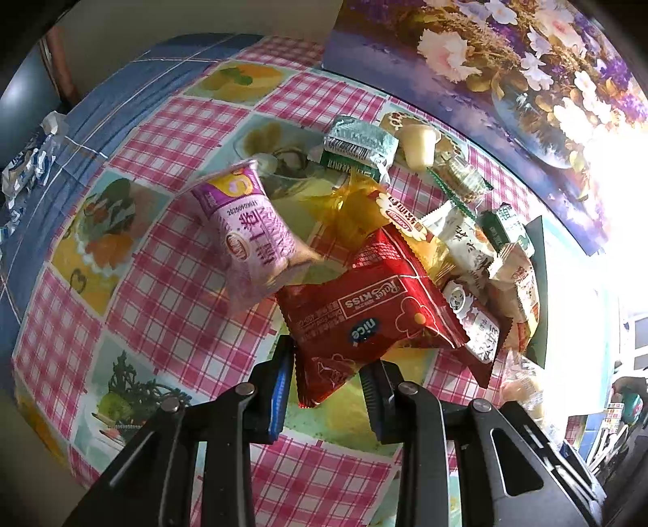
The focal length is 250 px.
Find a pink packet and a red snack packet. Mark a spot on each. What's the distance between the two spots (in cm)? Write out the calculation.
Pink packet: pixel (264, 255), depth ≈ 13.6 cm
Red snack packet: pixel (343, 322), depth ≈ 9.6 cm
Offset in the image plane ≈ 5.1 cm
Depth offset = 13.6 − 9.6 = 4.0 cm
Total distance = √(offset in the image plane² + depth offset²) = √(5.1² + 4.0²) = 6.5 cm
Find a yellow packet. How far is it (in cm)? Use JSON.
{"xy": [361, 207], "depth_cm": 14.9}
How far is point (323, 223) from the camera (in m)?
0.187
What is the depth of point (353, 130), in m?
0.189
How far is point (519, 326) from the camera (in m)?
0.157
